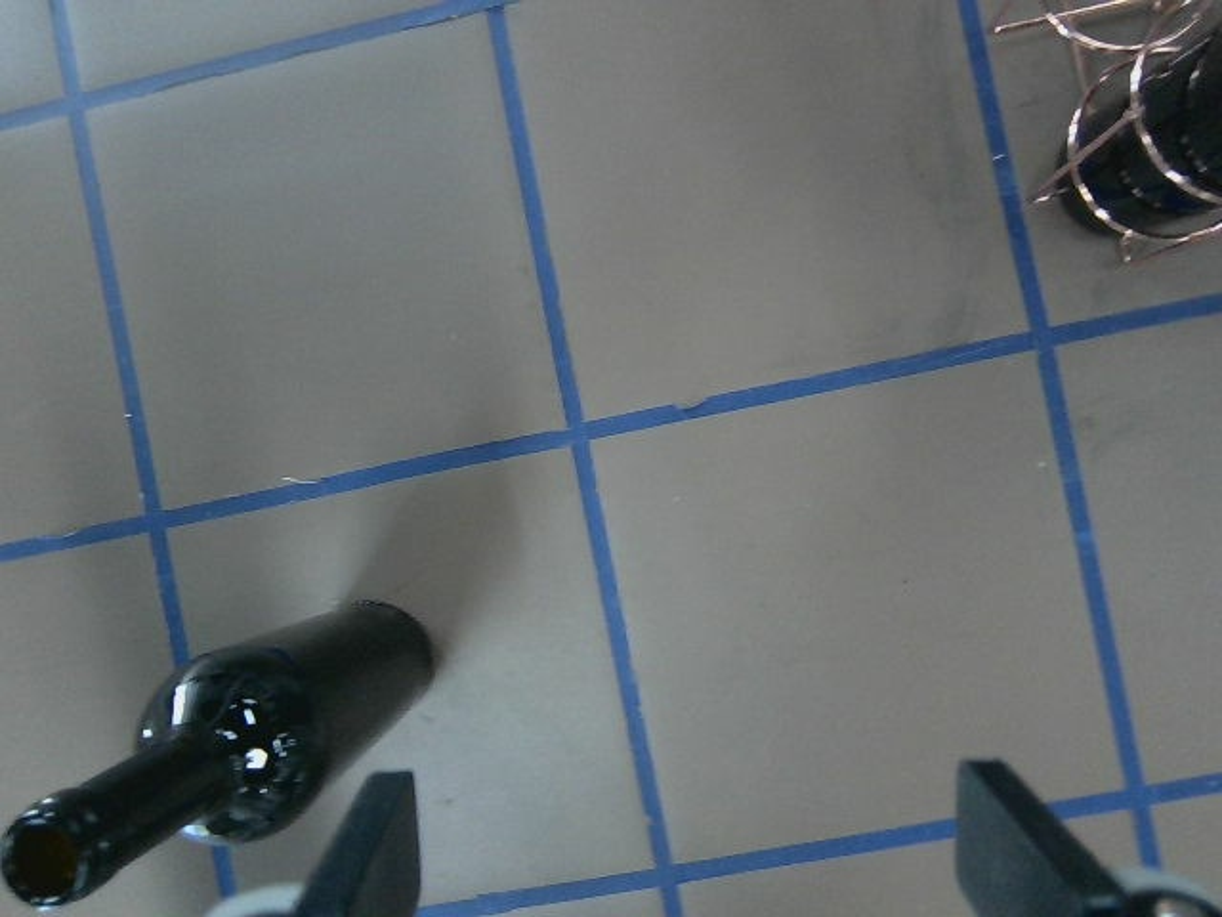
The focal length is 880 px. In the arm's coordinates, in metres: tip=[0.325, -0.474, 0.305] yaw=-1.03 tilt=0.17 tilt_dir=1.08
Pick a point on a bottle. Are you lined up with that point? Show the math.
Bottle: pixel (264, 717)
Going straight down, the gripper lands at: (693, 599)
Offset right in the image ≈ -0.154 m
Offset up in the image ≈ -0.024 m
Image right, in the arm's axes = (cos(yaw), sin(yaw)) = (cos(-1.03), sin(-1.03)) = (0.515, -0.857)
Image up, in the arm's axes = (-sin(yaw), cos(yaw)) = (0.857, 0.515)
Move = offset right * image right + offset up * image up = -0.154 * (0.515, -0.857) + (-0.024) * (0.857, 0.515) = (-0.100, 0.120) m
Goal = tip + move = (0.325, -0.474) + (-0.100, 0.120) = (0.225, -0.354) m
Length of the move = sqrt((-0.100)^2 + 0.120^2) = 0.156 m
Lined up (within 0.02 m)? 0.156 >= 0.02, so no
